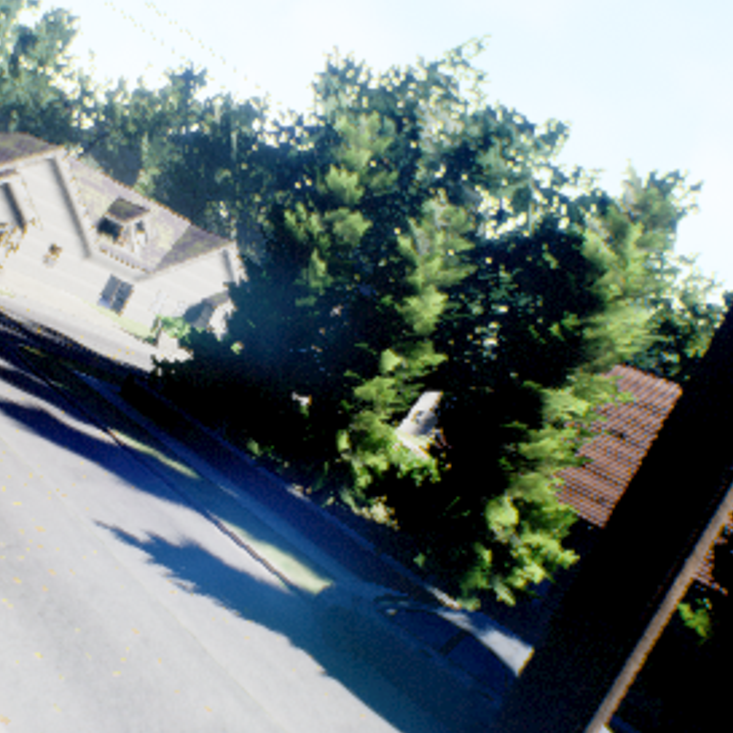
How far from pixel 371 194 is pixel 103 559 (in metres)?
15.8

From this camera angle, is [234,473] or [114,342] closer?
[234,473]

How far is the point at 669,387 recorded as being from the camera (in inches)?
1048

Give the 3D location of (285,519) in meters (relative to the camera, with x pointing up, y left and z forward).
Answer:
(-3.87, 2.11, 21.47)

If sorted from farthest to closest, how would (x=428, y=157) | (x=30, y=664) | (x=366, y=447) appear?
(x=428, y=157), (x=366, y=447), (x=30, y=664)

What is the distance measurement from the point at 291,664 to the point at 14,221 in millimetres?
41307

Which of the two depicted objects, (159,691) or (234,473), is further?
(234,473)

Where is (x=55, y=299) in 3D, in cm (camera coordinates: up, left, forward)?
(370, 1720, 4517)

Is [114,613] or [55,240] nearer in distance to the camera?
[114,613]

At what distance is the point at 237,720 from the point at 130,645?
1.65 meters

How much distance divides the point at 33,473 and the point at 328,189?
1354 cm

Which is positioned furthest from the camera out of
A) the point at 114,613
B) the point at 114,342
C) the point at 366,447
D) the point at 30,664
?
the point at 114,342

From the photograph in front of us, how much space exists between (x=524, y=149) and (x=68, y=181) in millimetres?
31379

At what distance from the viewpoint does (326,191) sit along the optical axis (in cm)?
2542

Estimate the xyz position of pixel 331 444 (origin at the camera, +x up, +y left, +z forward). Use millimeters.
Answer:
(-2111, 1057, 23118)

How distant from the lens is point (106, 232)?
178 feet

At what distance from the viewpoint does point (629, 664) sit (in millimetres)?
2088

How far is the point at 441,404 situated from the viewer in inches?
806

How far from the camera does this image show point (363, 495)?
22.8 m

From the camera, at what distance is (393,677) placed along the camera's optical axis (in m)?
13.8

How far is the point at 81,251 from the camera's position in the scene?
52.2 m

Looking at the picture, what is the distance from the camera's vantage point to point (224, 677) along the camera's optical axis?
11.1m

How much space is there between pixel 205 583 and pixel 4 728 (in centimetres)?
671
